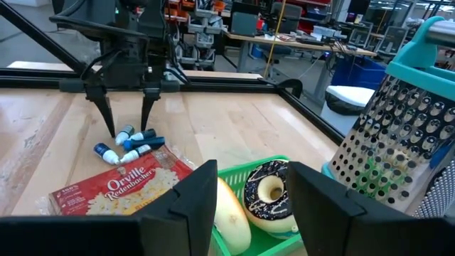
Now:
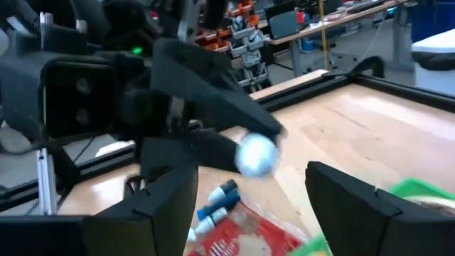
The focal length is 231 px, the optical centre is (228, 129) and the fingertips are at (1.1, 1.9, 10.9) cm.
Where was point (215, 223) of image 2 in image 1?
[140, 155]
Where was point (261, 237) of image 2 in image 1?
[174, 173]
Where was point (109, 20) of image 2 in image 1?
out of view
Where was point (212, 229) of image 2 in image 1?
[135, 158]
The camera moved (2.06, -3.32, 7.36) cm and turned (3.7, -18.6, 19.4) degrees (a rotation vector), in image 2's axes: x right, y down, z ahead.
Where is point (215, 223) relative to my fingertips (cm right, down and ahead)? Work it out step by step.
Match in image 1: (140, 155)
Lens distortion: small
Without the rotation = (140, 155) rotated by (-3.7, 18.6, -19.4) degrees = (232, 182)
Parallax in y = 182 - 223 = -41 px
Pixels from centre = 182 - 129 = 53 px
Depth = (focal length * move down - pixels from centre * move ahead) / parallax = (231 * (-3.32) - 53 * 7.36) / (-41) = (-766.92 - 390.08) / (-41) = -1157 / (-41) = 28.2 cm
Right of the camera = (x - centre x) * depth / focal length = (215 - 228) * 28.2 / 231 = -1.6 cm
Down from the camera = (y - centre y) * depth / focal length = (223 - 129) * 28.2 / 231 = 11.5 cm
Offset = (right, down, depth) - fingertips = (-1.6, 11.5, 28.2) - (1.1, 1.9, 10.9) = (-2.7, 9.6, 17.3) cm
Would closing now pinch that exact spot? no
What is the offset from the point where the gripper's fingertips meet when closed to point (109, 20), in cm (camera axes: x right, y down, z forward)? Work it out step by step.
Match in image 1: out of view, so can't triangulate
Depth ≈ 18.3 cm
Right of the camera ≈ -9.6 cm
Down from the camera ≈ -8.7 cm
Offset = (right, down, depth) - fingertips = (-9.6, -8.7, 18.3) - (1.1, 1.9, 10.9) = (-10.7, -10.6, 7.4) cm
Would closing now pinch that exact spot? no
